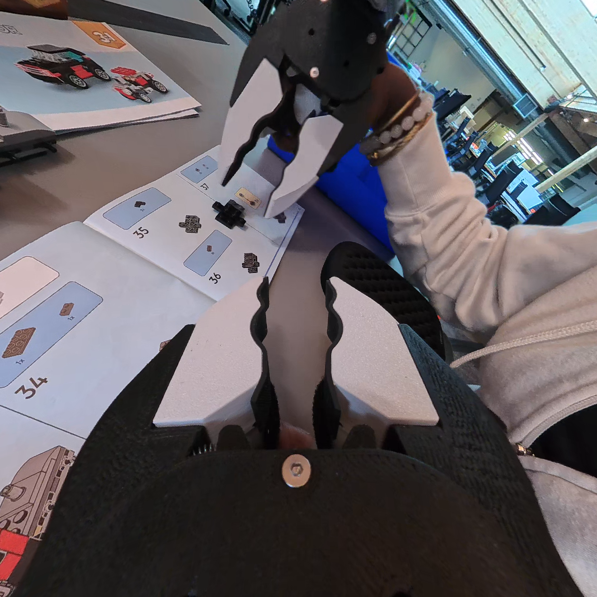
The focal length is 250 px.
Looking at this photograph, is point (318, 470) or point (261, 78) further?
point (261, 78)

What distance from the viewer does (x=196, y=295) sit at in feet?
0.589

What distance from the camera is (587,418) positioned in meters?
0.185

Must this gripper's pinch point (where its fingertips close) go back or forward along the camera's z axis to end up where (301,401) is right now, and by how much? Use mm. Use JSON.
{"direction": "forward", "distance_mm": 38}

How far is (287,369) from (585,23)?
703.5 cm

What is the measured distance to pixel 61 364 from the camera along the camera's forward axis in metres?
0.121

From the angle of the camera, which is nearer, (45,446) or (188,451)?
(188,451)

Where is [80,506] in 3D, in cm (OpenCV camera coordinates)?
(-4.2, 4.0, 4.8)

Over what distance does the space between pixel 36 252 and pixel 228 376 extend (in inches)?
5.82

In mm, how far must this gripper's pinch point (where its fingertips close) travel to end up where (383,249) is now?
301

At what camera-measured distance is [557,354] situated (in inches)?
8.41

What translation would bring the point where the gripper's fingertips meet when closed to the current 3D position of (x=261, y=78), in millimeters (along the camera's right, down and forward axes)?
(-26, -151, 39)

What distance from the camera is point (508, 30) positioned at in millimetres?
4471

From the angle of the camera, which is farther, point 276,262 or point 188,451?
point 276,262

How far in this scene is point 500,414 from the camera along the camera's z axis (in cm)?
23.2

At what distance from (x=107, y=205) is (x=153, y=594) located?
0.211 meters

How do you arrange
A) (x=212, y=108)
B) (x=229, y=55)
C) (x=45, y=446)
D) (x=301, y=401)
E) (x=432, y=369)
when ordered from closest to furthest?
(x=432, y=369) → (x=45, y=446) → (x=301, y=401) → (x=212, y=108) → (x=229, y=55)

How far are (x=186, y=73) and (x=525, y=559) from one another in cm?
50.2

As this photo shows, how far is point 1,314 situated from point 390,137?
30.9 cm

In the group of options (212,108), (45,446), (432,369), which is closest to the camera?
(432,369)

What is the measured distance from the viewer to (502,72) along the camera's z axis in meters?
4.920

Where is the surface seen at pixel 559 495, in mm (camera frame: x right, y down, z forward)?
(178, 134, 170)

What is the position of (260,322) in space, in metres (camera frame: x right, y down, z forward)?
(-0.015, 0.009, 0.098)

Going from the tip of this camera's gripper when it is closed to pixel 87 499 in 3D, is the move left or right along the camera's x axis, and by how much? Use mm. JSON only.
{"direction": "left", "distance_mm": 41}

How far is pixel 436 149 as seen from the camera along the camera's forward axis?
9.99 inches

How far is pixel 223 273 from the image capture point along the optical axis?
0.202m

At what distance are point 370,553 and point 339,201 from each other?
0.391 meters
